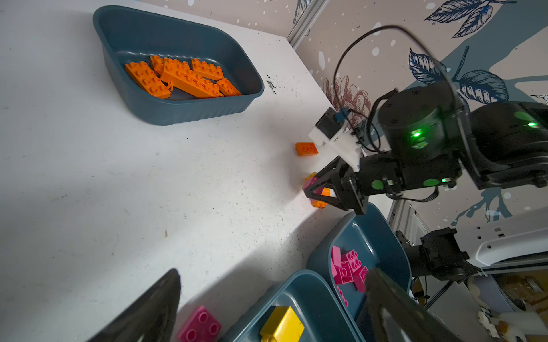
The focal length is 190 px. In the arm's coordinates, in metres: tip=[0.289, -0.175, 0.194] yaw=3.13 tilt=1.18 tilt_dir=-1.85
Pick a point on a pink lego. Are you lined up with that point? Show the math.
Pink lego: at (200, 328)
Spot straight below the gripper: (183, 302)
Error right in the picture: about 0.019 m
Error up in the picture: about -0.022 m
Picture right, in the arm's axes = (cos(yaw), sin(yaw)) = (cos(3.13), sin(3.13)) = (-1.000, 0.012)
Picture up, in the arm's axes = (-sin(yaw), cos(yaw)) = (-0.012, -1.000)
Move = error right * picture right + error up * picture up = 0.019 * (-1.000, 0.012) + (-0.022) * (-0.012, -1.000) = (-0.019, 0.022) m
New position = tip + move = (0.289, -0.175) + (-0.019, 0.022) = (0.270, -0.153) m
Length of the move = sqrt((-0.019)^2 + 0.022^2) = 0.029 m
Lined up (within 0.02 m)? 0.029 >= 0.02, so no
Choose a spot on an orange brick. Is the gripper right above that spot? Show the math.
Orange brick: at (210, 71)
Spot straight below the gripper: (183, 302)
Error right in the picture: about -0.048 m (as if seen from straight overhead; perspective puts the point's pixel right of the landing spot)
Error up in the picture: about 0.367 m
Picture right, in the arm's axes = (cos(yaw), sin(yaw)) = (cos(3.13), sin(3.13)) = (-1.000, 0.012)
Picture up, in the arm's axes = (-sin(yaw), cos(yaw)) = (-0.012, -1.000)
Move = error right * picture right + error up * picture up = -0.048 * (-1.000, 0.012) + 0.367 * (-0.012, -1.000) = (0.044, -0.368) m
New position = tip + move = (0.289, -0.175) + (0.044, -0.368) = (0.333, -0.543) m
Length of the move = sqrt(0.044^2 + (-0.368)^2) = 0.371 m
Lined up (within 0.02 m)? 0.371 >= 0.02, so no
